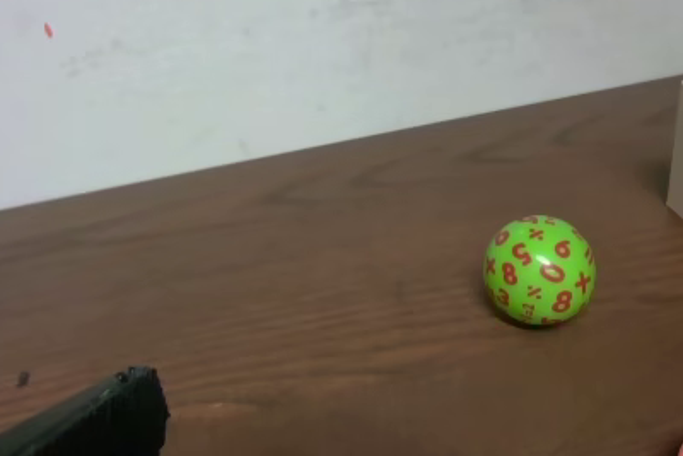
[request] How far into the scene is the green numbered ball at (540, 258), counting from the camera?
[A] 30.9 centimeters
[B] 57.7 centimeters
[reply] A
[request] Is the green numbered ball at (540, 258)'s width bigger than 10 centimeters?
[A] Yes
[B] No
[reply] B
